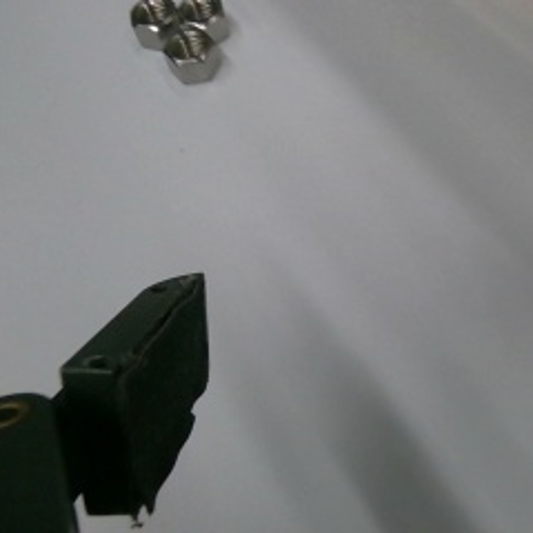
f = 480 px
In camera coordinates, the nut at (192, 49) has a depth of 21 cm.
